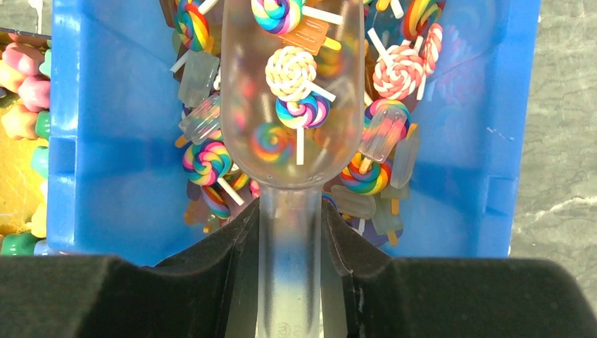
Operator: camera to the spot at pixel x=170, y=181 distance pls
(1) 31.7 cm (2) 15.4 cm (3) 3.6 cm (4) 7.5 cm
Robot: (2) 15.4 cm
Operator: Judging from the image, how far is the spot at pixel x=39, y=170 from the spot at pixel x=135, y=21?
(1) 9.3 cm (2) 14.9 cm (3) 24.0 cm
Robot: (2) 14.9 cm
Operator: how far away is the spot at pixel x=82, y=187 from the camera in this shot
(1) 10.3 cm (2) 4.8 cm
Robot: (1) 10.3 cm
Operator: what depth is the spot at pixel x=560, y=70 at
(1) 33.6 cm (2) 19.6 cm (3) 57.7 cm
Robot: (2) 19.6 cm
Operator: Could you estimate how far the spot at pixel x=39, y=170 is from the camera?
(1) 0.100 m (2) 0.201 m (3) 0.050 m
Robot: (2) 0.201 m
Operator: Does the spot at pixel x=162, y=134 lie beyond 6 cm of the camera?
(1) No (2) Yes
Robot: (2) Yes
